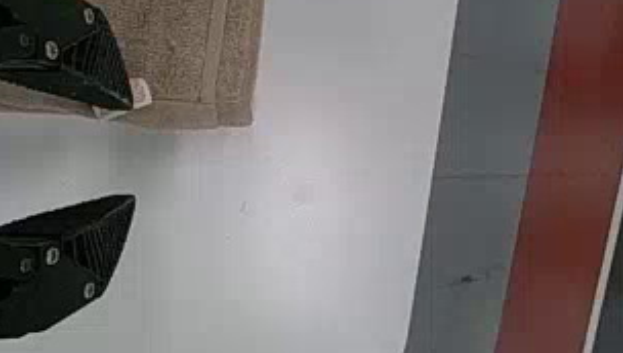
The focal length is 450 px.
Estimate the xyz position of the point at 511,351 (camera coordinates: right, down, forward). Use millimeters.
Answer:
(900, 789, 2103)

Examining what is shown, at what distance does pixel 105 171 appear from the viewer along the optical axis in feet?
0.71

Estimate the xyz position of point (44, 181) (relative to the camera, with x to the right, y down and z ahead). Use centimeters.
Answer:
(-12.7, 0.2, 20.4)

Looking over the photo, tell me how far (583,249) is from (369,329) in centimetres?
234.1

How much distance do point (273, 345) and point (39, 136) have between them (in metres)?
0.19

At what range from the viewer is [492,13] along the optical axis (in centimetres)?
153.0

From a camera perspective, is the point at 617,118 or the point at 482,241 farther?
the point at 617,118

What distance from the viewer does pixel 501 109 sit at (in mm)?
1670

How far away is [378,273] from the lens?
1.112 feet

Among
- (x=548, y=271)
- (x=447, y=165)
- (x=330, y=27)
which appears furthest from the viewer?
(x=548, y=271)

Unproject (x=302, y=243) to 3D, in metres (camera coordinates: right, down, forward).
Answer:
(-0.007, 0.043, 0.294)

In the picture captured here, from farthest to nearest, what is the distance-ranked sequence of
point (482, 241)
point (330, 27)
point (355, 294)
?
point (482, 241), point (355, 294), point (330, 27)

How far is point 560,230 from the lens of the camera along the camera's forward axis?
211.5 centimetres

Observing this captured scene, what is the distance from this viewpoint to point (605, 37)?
1987 millimetres

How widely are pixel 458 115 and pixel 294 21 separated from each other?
4.554 feet

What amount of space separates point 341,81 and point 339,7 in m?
0.04

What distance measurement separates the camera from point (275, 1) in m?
0.25

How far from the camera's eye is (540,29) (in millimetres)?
1703

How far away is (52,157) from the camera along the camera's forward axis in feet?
0.67

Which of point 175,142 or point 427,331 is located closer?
point 175,142

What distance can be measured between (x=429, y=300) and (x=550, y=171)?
814 millimetres

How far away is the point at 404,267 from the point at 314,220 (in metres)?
0.10

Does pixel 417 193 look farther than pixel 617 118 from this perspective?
No
